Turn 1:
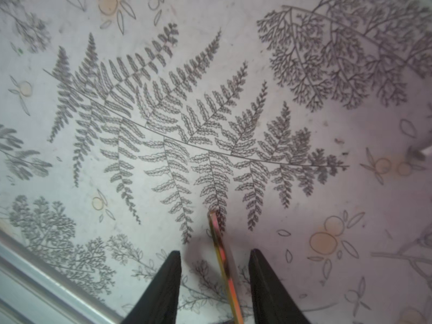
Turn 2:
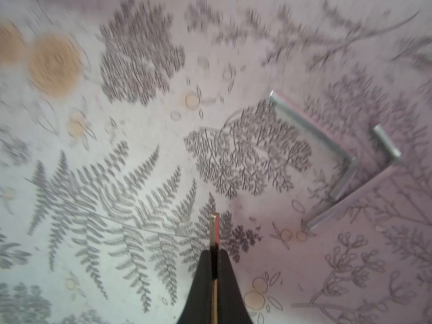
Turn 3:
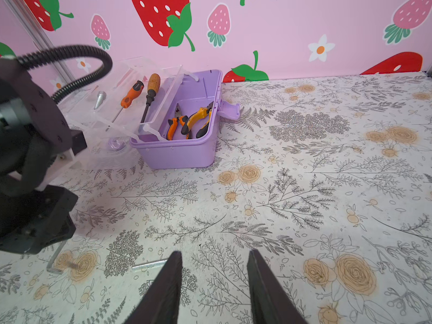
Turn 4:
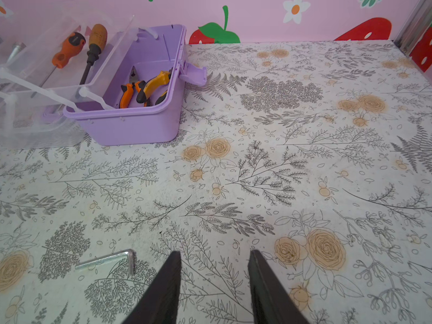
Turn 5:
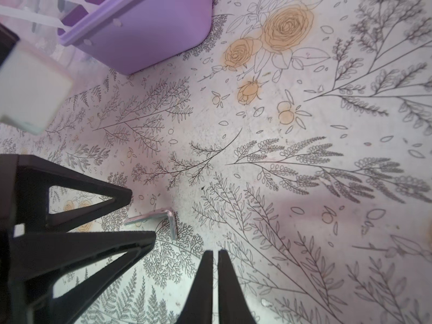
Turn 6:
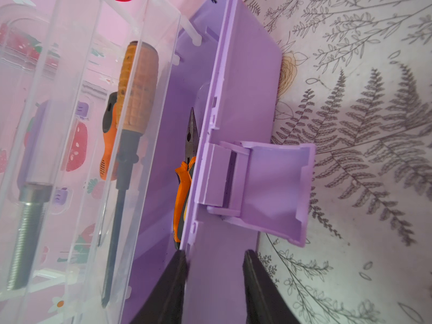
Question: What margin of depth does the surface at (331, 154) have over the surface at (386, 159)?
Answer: 2.1 cm.

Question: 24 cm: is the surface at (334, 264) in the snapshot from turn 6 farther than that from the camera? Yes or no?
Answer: No.

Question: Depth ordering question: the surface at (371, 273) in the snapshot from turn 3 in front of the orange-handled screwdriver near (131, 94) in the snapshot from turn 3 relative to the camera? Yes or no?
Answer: Yes.

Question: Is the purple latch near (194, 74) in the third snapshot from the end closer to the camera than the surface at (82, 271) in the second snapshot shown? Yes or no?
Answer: No.

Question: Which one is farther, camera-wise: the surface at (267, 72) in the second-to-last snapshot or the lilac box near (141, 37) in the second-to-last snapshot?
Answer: The lilac box near (141, 37) in the second-to-last snapshot.

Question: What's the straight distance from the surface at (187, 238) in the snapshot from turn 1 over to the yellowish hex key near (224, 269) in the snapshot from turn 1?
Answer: 2.5 cm.

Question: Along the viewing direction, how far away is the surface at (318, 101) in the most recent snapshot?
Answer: 13.3 cm.

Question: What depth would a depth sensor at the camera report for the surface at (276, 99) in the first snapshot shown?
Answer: 8.5 cm.

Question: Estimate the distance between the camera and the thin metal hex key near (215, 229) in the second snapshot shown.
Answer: 10.9 cm.

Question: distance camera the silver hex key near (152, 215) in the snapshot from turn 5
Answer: 17.5 cm.

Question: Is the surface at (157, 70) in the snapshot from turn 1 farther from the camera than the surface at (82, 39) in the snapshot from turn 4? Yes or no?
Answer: No.

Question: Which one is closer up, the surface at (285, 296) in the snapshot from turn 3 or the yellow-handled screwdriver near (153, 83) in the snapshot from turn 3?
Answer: The surface at (285, 296) in the snapshot from turn 3.

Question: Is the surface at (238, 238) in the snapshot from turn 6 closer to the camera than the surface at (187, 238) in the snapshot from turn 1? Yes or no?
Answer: No.

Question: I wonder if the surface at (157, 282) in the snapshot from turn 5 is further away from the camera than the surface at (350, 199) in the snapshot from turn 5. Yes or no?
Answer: Yes.

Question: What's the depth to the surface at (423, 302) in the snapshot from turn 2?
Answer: 10.5 cm.

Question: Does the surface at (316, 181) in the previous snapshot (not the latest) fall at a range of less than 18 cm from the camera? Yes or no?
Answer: Yes.

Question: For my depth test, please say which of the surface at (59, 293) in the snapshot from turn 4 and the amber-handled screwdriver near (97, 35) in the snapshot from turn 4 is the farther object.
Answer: The amber-handled screwdriver near (97, 35) in the snapshot from turn 4.

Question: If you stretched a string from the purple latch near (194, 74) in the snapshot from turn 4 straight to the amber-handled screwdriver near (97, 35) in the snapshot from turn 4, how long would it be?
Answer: 18.6 cm.

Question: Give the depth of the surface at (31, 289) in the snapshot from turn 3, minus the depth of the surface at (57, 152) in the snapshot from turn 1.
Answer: 15.5 cm.

